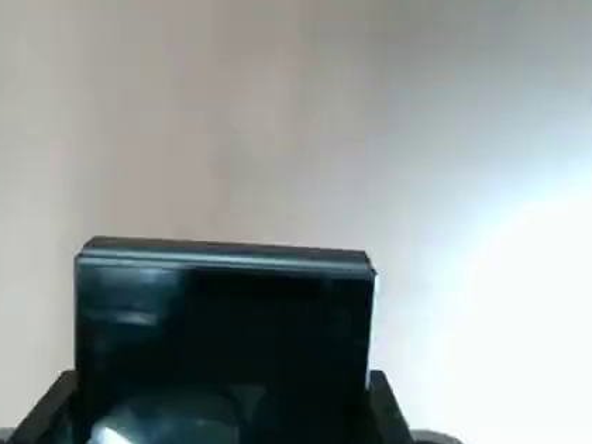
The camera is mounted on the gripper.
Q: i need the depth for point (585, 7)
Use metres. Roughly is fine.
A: Its depth is about 0.26 metres.
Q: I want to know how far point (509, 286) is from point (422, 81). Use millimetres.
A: 111 millimetres
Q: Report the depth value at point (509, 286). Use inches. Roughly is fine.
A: Estimated at 11 inches.
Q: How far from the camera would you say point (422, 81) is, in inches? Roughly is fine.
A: Around 10 inches.
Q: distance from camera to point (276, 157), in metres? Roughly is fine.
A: It's 0.25 metres away.
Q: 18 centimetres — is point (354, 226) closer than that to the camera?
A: No
